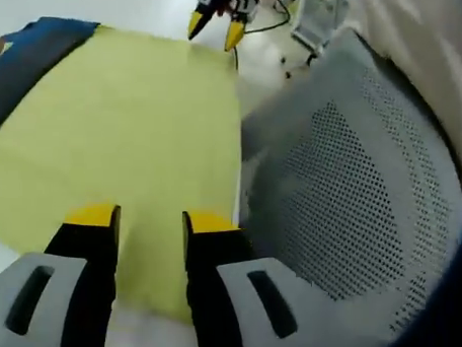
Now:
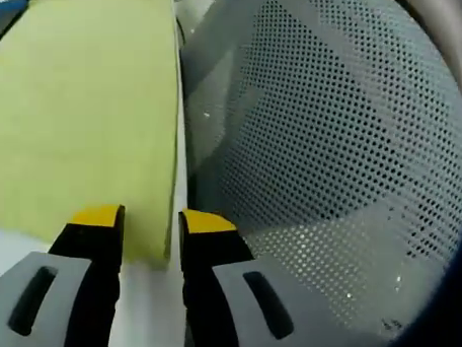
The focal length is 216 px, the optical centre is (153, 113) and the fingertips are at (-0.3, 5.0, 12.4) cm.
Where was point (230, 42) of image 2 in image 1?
[287, 130]
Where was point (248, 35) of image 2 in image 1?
[305, 127]
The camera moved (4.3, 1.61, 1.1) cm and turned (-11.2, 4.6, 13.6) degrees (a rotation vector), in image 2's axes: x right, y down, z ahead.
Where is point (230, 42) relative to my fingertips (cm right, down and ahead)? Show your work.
Same point in image 1: (287, 130)
Lens distortion: too large to triangulate
Depth ≈ 16.6 cm
Right of the camera ≈ 6.4 cm
Down from the camera ≈ -6.0 cm
Offset = (right, down, depth) - fingertips = (6.4, -6.0, 16.6) - (-0.3, 5.0, 12.4) = (6.7, -11.0, 4.2) cm
Between the fingers? no
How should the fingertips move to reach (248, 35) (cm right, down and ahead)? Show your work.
Same point in image 1: (305, 127)
Lens distortion: too large to triangulate
Depth ≈ 14.7 cm
Right of the camera ≈ 7.3 cm
Down from the camera ≈ -6.1 cm
Offset = (right, down, depth) - fingertips = (7.3, -6.1, 14.7) - (-0.3, 5.0, 12.4) = (7.6, -11.1, 2.3) cm
Between the fingers? no
